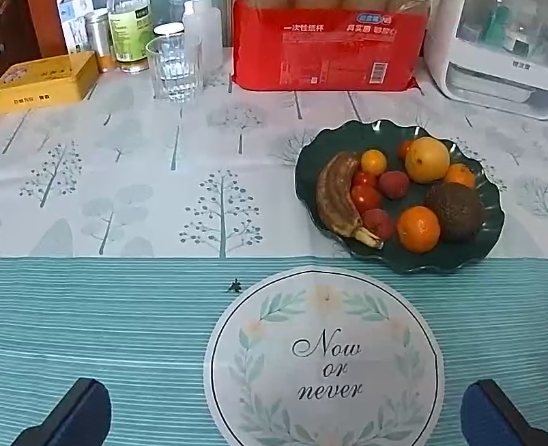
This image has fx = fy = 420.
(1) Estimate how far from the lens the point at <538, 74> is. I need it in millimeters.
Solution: 549mm.
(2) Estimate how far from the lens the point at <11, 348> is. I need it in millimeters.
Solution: 324mm.
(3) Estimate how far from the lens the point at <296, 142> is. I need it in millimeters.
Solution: 534mm.
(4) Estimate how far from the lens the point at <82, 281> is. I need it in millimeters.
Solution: 380mm.
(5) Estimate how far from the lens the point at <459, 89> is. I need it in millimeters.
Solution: 629mm.
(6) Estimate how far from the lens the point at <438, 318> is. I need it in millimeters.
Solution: 362mm.
